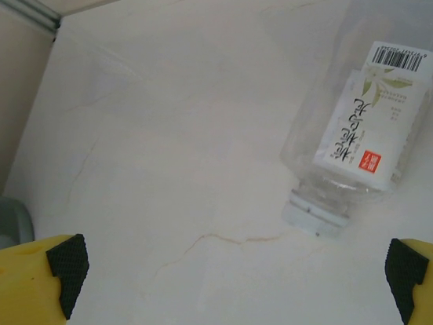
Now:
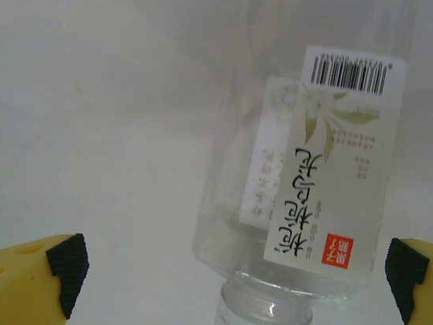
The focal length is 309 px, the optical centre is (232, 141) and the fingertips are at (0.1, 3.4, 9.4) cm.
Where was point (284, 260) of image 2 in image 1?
[335, 162]
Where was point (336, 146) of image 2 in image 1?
[380, 99]
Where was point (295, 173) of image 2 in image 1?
[352, 112]
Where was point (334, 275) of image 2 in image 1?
[365, 176]
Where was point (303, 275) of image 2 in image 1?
[345, 174]
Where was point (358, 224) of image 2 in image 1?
[386, 147]
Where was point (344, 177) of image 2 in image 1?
[382, 118]
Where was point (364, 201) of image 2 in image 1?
[392, 134]
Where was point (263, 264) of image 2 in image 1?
[321, 164]
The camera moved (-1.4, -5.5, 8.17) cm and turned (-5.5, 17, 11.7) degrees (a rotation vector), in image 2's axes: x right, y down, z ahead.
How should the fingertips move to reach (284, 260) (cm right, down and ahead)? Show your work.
Same point in image 1: (335, 162)
Lens distortion: small
Corrected for the turn = (335, 162) rotated by (5.5, -17, -11.7) degrees = (239, 121)
Parallax in y = 121 - 260 = -139 px
Pixels from centre = 121 - 141 = -20 px
Depth = (focal length · move down - pixels from centre · move ahead) / parallax = (309 · (-5.5) - (-20) · 8.17) / (-139) = (-1699.5 - (-163.4)) / (-139) = -1536.1 / (-139) = 11.1 cm
Right of the camera = (x - centre x) · depth / focal length = (284 - 232) · 11.1 / 309 = 1.9 cm
Down from the camera = (y - centre y) · depth / focal length = (260 - 141) · 11.1 / 309 = 4.3 cm
Offset = (right, down, depth) - fingertips = (1.9, 4.3, 11.1) - (0.1, 3.4, 9.4) = (1.8, 0.9, 1.7) cm
Between the fingers? maybe
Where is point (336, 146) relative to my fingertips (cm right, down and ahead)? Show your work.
Same point in image 1: (380, 99)
Lens distortion: small
Corrected for the turn = (380, 99) rotated by (5.5, -17, -11.7) degrees = (268, 55)
Parallax in y = 55 - 146 = -91 px
Pixels from centre = 55 - 141 = -86 px
Depth = (focal length · move down - pixels from centre · move ahead) / parallax = (309 · (-5.5) - (-86) · 8.17) / (-91) = (-1699.5 - (-702.62)) / (-91) = -996.88 / (-91) = 11.0 cm
Right of the camera = (x - centre x) · depth / focal length = (336 - 232) · 11.0 / 309 = 3.7 cm
Down from the camera = (y - centre y) · depth / focal length = (146 - 141) · 11.0 / 309 = 0.2 cm
Offset = (right, down, depth) - fingertips = (3.7, 0.2, 11.0) - (0.1, 3.4, 9.4) = (3.6, -3.2, 1.6) cm
Between the fingers? no
